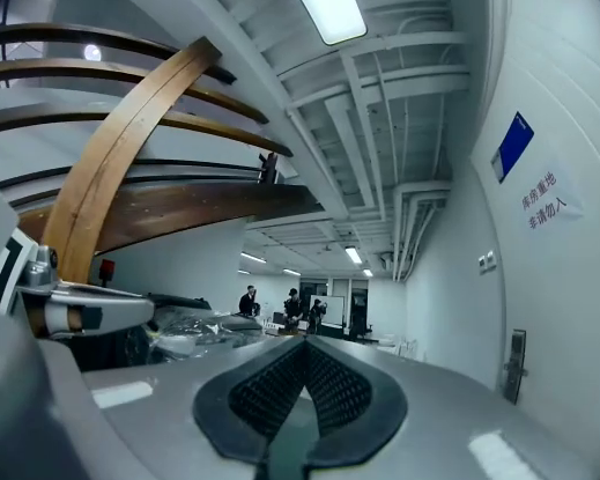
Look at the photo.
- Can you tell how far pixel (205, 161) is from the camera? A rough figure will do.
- About 6 feet.
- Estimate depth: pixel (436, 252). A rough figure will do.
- About 6 feet.
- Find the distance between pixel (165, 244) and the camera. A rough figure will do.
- About 5 feet.
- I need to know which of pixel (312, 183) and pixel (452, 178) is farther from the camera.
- Pixel (312, 183).
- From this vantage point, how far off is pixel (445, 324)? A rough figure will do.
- About 4 feet.
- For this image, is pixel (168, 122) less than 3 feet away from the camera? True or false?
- True.
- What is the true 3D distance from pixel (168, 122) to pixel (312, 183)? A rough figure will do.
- About 4 feet.
